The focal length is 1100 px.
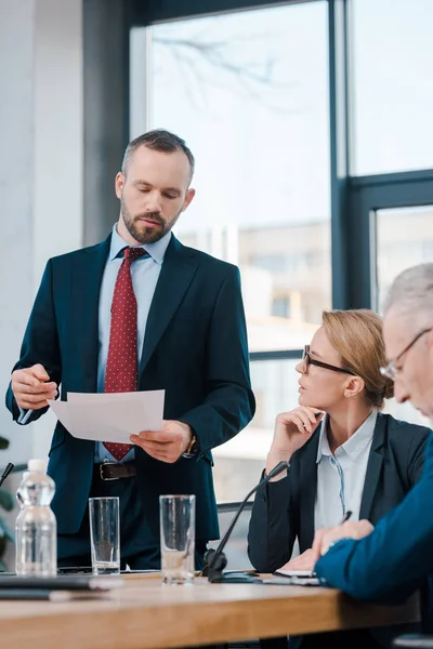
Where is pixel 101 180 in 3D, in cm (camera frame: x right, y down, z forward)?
(-48, -60, 460)

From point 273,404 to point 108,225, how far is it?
102 cm

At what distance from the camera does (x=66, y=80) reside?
4.45 m

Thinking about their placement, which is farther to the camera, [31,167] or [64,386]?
[31,167]

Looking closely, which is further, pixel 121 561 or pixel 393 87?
pixel 393 87

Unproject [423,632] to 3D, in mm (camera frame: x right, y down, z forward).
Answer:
(345, 512, 1837)

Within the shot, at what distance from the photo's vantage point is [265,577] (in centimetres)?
217

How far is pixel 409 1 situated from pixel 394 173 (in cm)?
69

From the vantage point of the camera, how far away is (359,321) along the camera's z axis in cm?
271

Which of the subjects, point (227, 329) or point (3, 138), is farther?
point (3, 138)

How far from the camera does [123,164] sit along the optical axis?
2816mm

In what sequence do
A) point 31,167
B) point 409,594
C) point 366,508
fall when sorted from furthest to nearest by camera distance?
point 31,167 → point 366,508 → point 409,594

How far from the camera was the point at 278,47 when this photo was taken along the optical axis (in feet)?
15.0

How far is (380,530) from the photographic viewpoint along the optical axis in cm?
172

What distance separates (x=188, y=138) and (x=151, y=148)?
1938 millimetres

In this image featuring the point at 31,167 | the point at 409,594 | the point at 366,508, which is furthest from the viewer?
the point at 31,167

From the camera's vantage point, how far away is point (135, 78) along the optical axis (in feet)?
15.8

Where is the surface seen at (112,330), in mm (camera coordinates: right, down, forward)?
(-251, 14, 2654)

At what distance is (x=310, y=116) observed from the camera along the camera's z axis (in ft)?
14.6

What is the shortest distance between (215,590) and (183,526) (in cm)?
16

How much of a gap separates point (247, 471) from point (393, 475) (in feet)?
6.30

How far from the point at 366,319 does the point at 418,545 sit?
1115mm

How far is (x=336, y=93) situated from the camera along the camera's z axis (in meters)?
4.39
